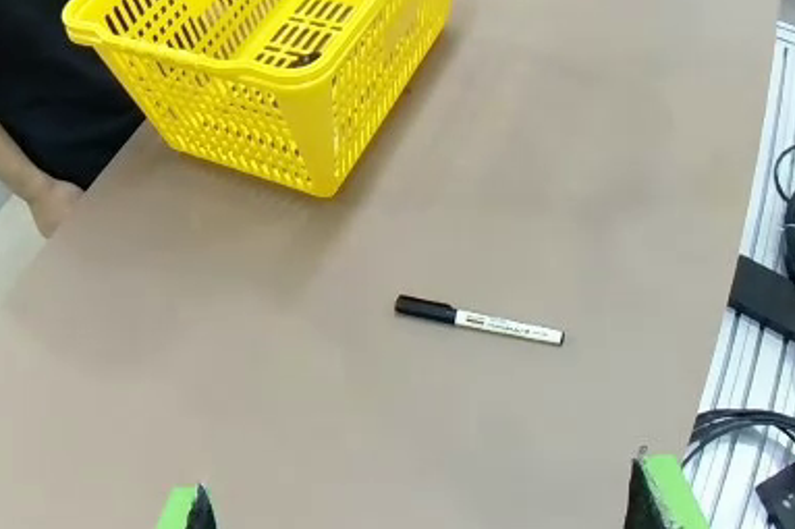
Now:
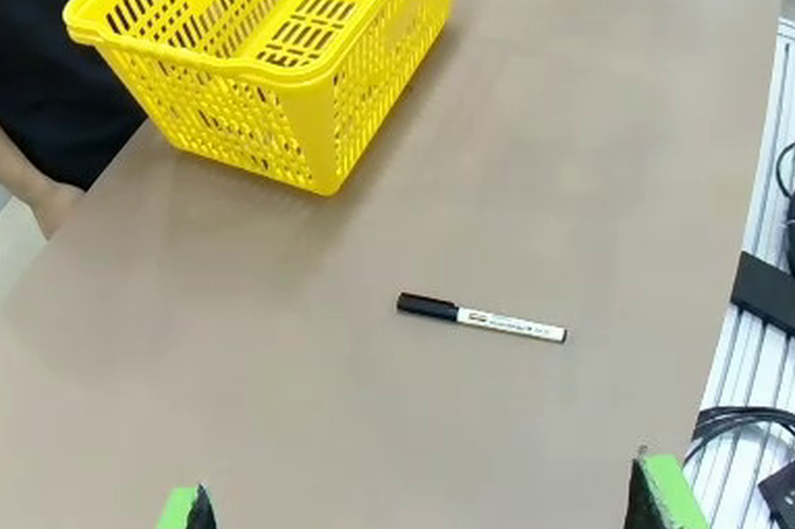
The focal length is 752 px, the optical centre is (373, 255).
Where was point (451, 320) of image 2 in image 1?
[449, 322]
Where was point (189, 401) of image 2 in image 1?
[187, 402]
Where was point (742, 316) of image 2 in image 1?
[739, 319]
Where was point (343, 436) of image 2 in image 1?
[341, 438]
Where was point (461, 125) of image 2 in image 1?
[460, 128]
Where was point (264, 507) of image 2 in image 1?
[262, 508]
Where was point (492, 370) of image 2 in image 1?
[490, 372]
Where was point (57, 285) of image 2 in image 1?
[54, 286]
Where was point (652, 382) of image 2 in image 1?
[650, 385]
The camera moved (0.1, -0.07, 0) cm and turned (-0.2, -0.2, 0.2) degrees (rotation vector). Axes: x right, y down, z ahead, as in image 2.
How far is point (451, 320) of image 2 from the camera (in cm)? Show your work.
Match in image 1: (449, 322)
Lens distortion: small
Corrected for the turn = (449, 322) rotated by (0.2, 0.2, -0.2) degrees = (452, 319)
Parallax in x = 452 - 451 = 1 px, too small to triangulate
Estimated depth ≈ 59.7 cm
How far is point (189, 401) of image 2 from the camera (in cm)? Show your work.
Match in image 1: (187, 402)
Lens distortion: small
Corrected for the turn = (187, 402) rotated by (0.2, 0.2, -0.2) degrees = (190, 400)
Parallax in x = 190 - 189 = 1 px, too small to triangulate
Estimated depth ≈ 58.2 cm
